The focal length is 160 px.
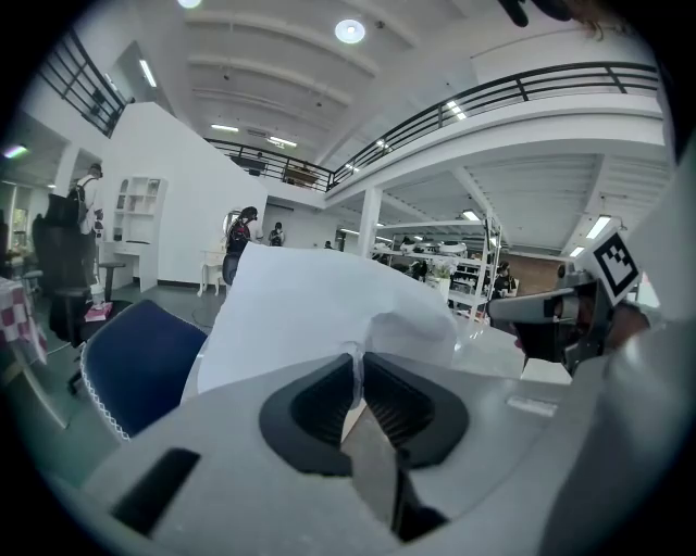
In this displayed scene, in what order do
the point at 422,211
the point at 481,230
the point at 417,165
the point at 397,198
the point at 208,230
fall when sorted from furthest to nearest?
the point at 422,211
the point at 397,198
the point at 208,230
the point at 417,165
the point at 481,230

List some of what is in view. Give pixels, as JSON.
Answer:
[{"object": "paper", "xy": [314, 316]}]

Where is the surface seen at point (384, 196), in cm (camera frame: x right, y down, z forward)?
(74.4, -180.4, 345.2)

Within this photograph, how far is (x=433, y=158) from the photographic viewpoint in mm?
1676

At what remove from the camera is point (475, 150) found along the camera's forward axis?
121.2cm

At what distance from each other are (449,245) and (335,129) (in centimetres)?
598.2

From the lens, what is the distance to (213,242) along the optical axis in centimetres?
238.6

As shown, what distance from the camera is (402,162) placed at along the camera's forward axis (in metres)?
2.116

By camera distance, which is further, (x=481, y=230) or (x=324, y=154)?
(x=324, y=154)

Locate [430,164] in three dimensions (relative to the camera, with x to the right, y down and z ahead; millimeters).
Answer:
(994, -1411, 1727)

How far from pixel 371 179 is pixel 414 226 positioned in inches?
54.46

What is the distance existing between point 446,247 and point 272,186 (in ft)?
14.132

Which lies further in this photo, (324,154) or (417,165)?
(324,154)

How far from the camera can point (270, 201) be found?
446.6 cm

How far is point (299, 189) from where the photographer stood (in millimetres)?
4180

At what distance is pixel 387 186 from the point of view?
103.70 inches

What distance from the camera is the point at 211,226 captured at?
231.5 centimetres

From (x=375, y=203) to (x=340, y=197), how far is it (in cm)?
135.5
